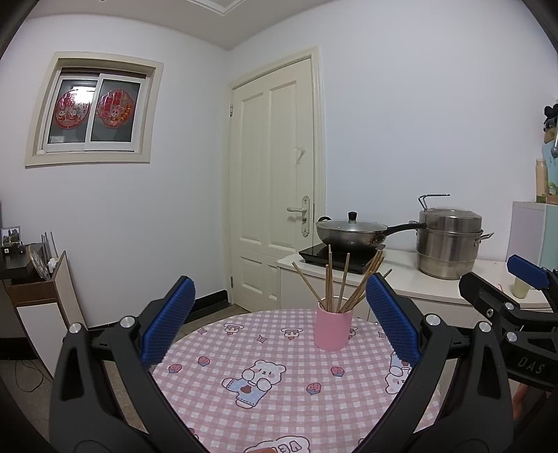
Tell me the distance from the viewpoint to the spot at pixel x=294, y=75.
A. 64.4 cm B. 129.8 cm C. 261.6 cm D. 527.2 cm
B
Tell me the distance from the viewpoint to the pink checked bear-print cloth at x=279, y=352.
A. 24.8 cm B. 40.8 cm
B
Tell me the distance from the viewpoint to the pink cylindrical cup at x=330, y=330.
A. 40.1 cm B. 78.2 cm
A
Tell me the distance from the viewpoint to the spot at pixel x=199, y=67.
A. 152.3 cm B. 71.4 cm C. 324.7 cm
A
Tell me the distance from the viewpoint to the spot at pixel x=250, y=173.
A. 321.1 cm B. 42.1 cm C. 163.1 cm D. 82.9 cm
C
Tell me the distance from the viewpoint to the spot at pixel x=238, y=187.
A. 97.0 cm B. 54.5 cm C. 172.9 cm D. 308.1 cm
C
